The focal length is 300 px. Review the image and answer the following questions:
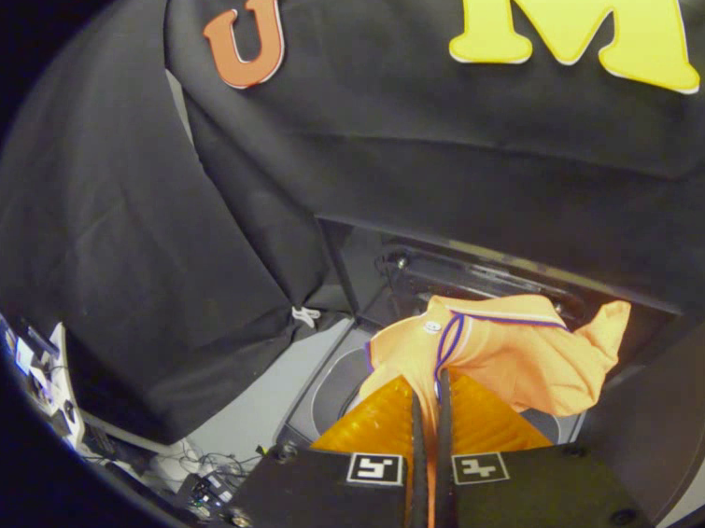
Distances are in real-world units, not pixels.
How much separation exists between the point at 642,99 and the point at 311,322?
1.343 metres

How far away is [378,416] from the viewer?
99 mm

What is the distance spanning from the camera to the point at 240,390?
4.156 feet

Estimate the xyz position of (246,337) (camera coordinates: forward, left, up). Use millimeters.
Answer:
(1266, 500, -371)

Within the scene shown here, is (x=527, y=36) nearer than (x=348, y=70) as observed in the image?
Yes

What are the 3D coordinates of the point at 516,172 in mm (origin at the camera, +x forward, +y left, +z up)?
(418, -262, 176)

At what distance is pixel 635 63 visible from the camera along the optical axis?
15.4 centimetres

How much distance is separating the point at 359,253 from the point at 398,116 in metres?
0.322

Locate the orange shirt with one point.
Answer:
(506,352)

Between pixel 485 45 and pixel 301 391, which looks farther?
pixel 301 391

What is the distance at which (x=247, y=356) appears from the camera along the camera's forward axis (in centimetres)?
130.7

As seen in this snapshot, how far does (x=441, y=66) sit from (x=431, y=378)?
0.460 metres

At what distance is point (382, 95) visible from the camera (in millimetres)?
443

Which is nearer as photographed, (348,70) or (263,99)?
(348,70)

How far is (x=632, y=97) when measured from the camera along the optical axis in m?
0.200

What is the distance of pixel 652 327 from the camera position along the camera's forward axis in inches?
5.90

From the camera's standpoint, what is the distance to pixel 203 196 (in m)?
0.867

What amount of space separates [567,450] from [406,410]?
0.206 ft
